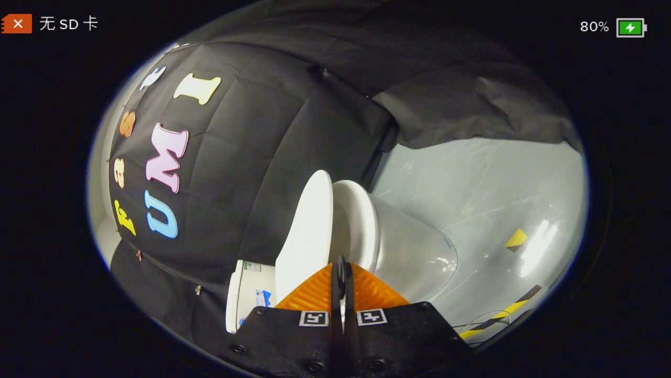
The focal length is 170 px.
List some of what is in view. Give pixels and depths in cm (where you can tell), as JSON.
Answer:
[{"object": "grey floor", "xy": [498, 184]}, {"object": "tank", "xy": [246, 294], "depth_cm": 39.2}, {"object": "toilet lid", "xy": [306, 236]}, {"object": "seat", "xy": [361, 220]}]

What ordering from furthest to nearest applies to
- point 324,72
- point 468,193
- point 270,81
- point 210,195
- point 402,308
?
point 210,195
point 324,72
point 270,81
point 468,193
point 402,308

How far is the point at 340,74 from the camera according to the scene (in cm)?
62.2

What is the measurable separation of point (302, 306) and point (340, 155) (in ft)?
2.56

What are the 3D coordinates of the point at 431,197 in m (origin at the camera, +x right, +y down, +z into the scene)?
(0.351, 0.005, 0.594)

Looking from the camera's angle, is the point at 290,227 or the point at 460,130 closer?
the point at 460,130

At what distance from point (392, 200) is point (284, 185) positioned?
516mm

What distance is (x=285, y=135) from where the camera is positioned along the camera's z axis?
68.5 cm

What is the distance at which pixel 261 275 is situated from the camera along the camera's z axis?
1.605 ft

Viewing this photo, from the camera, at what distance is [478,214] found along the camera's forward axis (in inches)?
15.66

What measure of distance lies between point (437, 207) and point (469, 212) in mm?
133

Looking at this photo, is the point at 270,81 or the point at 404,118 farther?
the point at 404,118

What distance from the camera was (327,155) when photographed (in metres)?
0.78

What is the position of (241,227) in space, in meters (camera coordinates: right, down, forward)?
(-0.533, 0.196, 0.806)

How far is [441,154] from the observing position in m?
0.60

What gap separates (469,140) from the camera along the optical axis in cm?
48.8

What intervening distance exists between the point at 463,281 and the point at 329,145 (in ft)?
2.64

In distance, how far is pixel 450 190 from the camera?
52.7 centimetres
